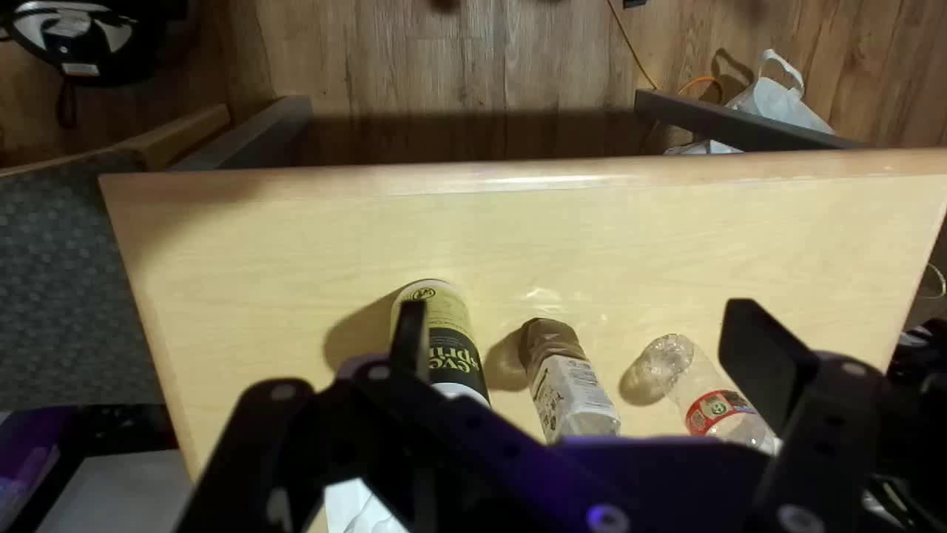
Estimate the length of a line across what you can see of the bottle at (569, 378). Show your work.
Real size ≈ 6.4 cm
Opposite edges: (530, 391), (592, 371)
Size in the image = √((592 − 530)² + (391 − 371)²) = 65 px
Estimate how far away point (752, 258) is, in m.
0.62
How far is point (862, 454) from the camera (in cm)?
8.5
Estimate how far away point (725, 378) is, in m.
0.60
